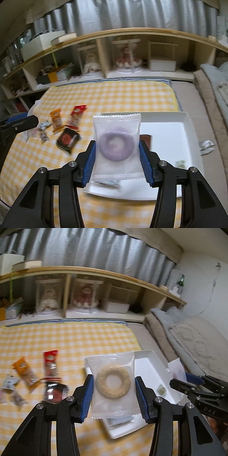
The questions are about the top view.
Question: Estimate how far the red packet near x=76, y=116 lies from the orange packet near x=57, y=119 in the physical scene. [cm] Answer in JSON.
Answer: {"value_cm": 10}

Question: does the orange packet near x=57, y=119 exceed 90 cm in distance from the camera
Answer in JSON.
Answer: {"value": false}

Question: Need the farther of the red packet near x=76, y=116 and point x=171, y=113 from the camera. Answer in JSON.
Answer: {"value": "red packet near x=76, y=116"}

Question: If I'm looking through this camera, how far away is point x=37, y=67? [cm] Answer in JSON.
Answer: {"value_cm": 75}

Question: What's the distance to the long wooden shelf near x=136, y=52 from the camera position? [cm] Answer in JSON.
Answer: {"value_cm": 61}

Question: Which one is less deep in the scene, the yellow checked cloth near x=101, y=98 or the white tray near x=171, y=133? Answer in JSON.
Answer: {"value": "white tray"}

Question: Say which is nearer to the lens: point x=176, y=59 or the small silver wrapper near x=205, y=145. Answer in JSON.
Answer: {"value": "small silver wrapper near x=205, y=145"}

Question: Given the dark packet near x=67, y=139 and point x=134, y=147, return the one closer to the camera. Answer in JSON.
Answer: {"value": "point x=134, y=147"}

